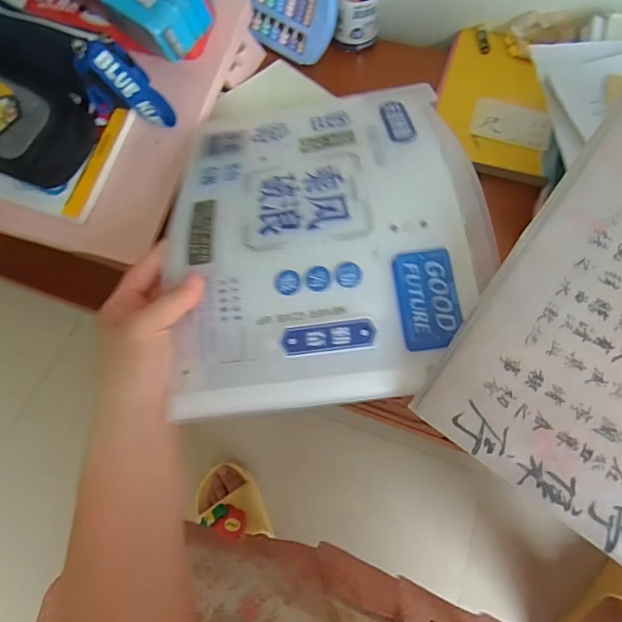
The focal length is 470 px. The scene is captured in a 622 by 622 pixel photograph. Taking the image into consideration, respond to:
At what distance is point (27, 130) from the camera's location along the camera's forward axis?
1.399 ft

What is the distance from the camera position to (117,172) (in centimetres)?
49.7

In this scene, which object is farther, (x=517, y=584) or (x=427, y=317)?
(x=517, y=584)

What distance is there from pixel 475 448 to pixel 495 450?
0.01 m

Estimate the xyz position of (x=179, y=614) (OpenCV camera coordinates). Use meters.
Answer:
(-0.076, 0.175, 0.282)

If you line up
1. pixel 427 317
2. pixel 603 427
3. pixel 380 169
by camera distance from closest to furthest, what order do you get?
pixel 603 427, pixel 427 317, pixel 380 169

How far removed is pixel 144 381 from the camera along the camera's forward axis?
11.86 inches

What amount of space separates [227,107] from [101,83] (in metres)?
0.14

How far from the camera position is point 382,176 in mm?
366

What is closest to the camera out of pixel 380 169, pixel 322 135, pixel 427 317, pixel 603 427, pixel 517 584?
pixel 603 427

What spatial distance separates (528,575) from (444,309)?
1.956 ft

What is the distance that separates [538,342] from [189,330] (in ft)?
0.75

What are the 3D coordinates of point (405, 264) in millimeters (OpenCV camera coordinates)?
(68, -34, 338)

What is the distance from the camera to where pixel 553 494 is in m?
0.28

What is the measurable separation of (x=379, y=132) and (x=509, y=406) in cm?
25.2

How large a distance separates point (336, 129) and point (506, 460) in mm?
306

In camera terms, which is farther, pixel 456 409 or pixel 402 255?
pixel 402 255

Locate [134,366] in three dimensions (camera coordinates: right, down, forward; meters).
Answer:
(-0.111, 0.034, 0.300)

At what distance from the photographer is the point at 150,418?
301 mm

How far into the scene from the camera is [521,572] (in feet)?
2.36

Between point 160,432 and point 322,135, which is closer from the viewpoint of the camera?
point 160,432

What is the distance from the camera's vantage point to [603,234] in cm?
28.4

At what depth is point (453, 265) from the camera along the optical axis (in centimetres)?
33.4
